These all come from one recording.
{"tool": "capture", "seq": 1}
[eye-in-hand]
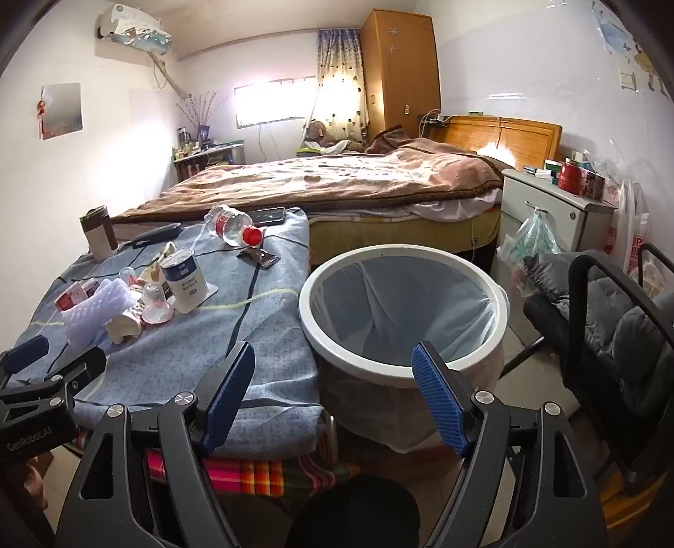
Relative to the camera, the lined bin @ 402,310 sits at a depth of 40.3 centimetres.
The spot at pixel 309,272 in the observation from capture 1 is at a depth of 38.4 centimetres.
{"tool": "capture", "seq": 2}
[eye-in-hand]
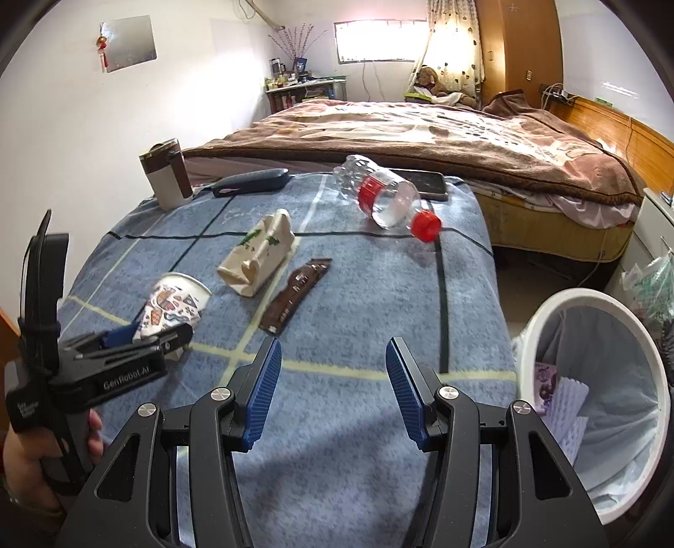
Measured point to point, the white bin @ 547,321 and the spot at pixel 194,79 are 210.4 centimetres apart.
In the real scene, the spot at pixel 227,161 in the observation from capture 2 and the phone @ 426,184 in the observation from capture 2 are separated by 61.9 centimetres, point to point.
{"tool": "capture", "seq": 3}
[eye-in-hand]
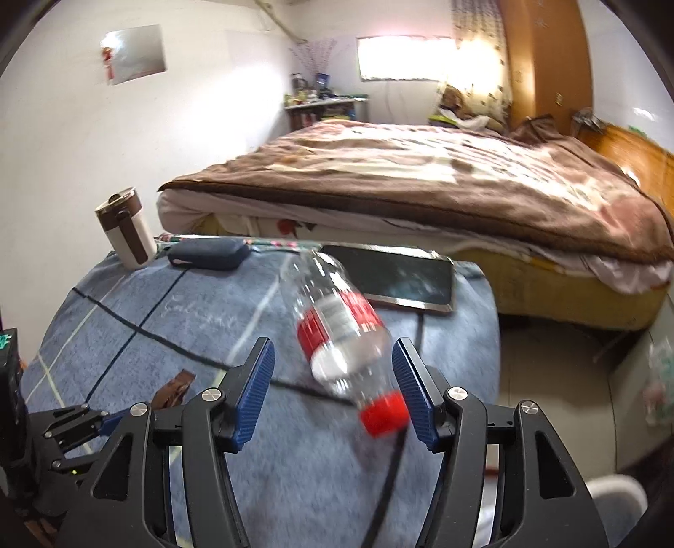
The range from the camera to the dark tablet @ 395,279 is 26.3 centimetres.
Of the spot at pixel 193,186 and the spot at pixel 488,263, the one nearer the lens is the spot at pixel 488,263.
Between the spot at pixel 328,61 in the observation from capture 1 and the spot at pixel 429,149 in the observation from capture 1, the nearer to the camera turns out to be the spot at pixel 429,149 in the observation from capture 1.
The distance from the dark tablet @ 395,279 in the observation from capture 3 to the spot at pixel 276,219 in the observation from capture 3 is 46.2 centimetres.
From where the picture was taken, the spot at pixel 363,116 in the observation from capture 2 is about 110.1 centimetres away.
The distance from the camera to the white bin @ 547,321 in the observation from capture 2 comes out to 17.1 centimetres.
